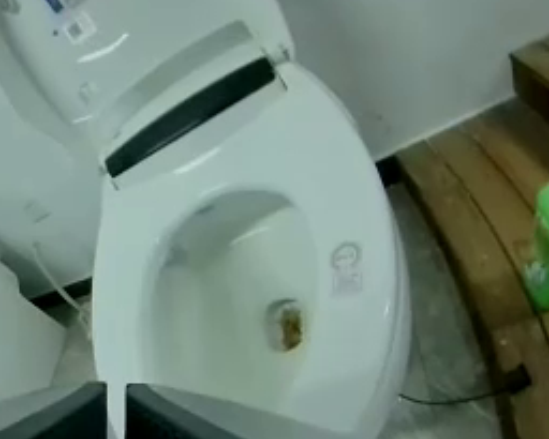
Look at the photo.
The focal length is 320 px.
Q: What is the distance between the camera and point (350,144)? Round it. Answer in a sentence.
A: The picture puts point (350,144) at a depth of 37 cm.
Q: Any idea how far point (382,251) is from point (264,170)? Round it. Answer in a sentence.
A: The 3D distance between point (382,251) and point (264,170) comes to 19 cm.
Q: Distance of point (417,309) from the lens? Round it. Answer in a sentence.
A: The camera is separated from point (417,309) by 68 cm.
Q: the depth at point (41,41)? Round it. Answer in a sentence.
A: Point (41,41) has a depth from the camera of 41 cm.
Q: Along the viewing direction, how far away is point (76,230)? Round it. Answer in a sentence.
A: Point (76,230) sits 83 cm from the camera.
